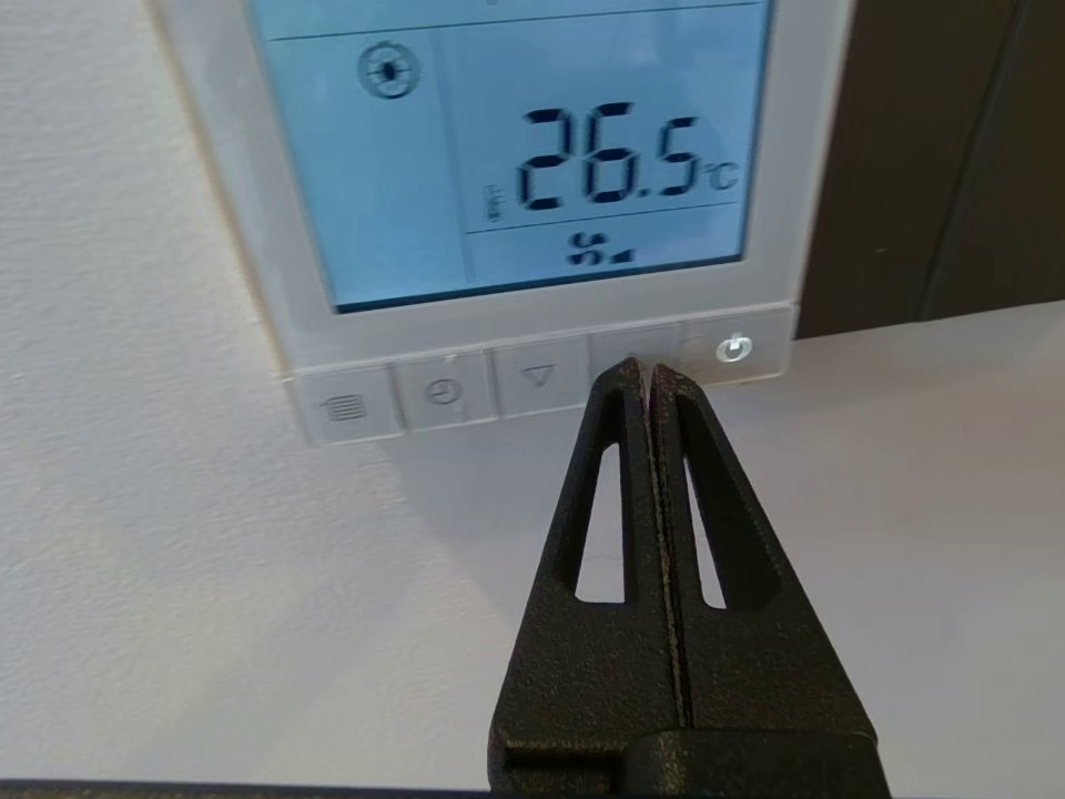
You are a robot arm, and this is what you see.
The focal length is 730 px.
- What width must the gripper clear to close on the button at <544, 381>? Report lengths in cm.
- 1.6 centimetres
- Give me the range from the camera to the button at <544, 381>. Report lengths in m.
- 0.125 metres
